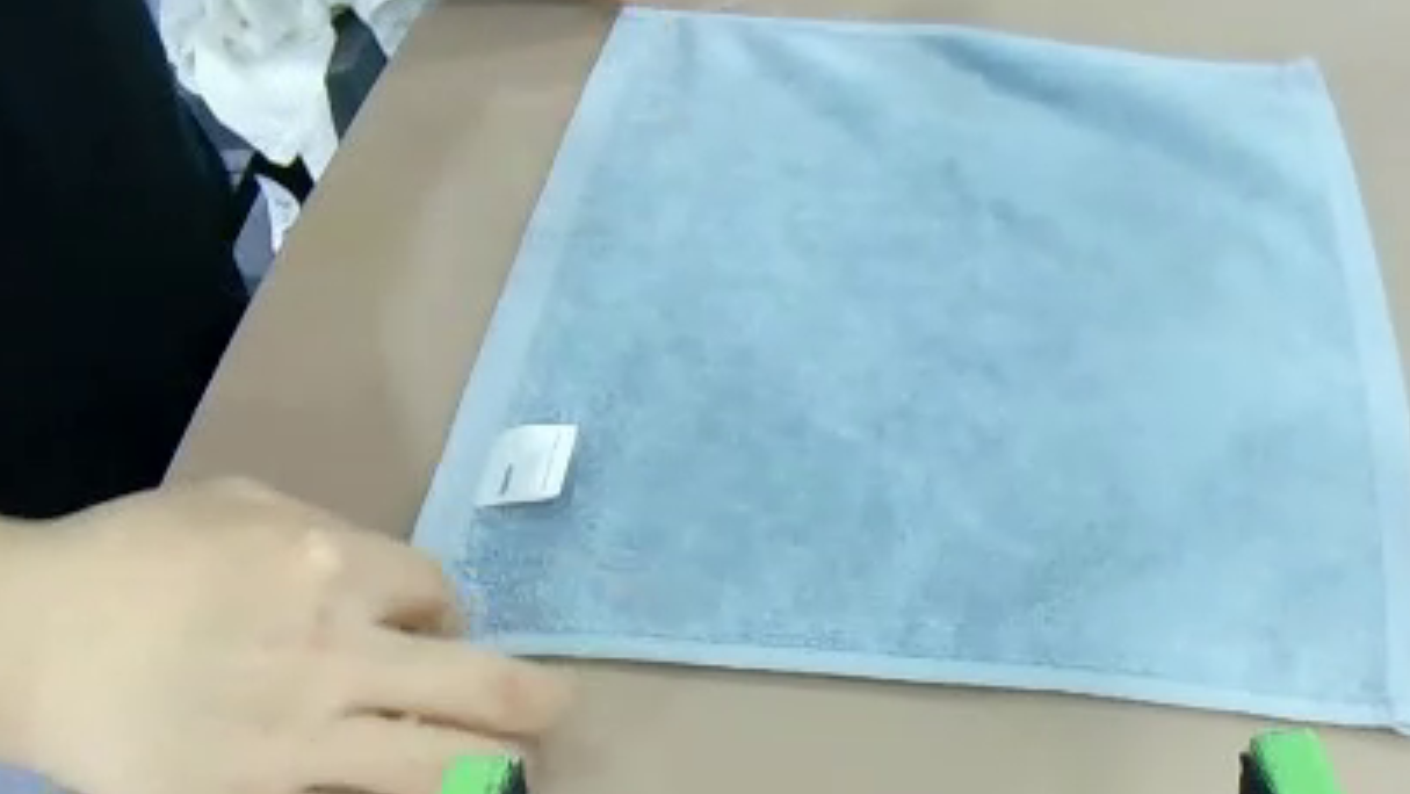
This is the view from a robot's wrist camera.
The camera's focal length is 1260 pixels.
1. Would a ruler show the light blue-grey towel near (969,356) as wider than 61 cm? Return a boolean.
false
